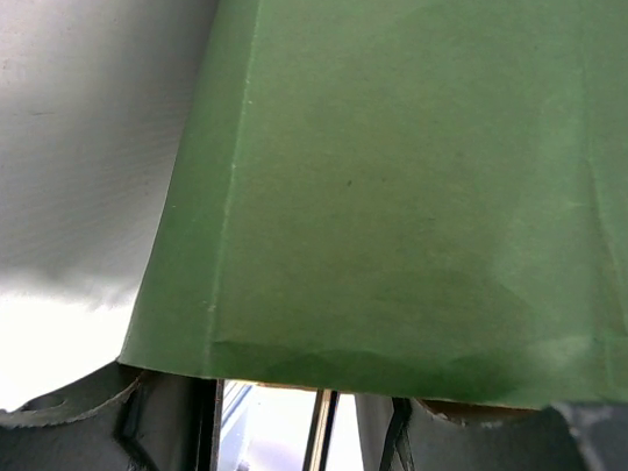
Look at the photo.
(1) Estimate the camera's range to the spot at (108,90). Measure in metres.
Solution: 0.146 m.
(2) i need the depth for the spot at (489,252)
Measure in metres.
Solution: 0.077 m.
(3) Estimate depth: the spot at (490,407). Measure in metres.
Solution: 0.070 m.
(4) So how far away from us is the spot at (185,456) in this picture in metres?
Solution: 0.100 m.
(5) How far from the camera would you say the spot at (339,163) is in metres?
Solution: 0.082 m.
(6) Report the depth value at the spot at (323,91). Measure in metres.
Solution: 0.085 m.
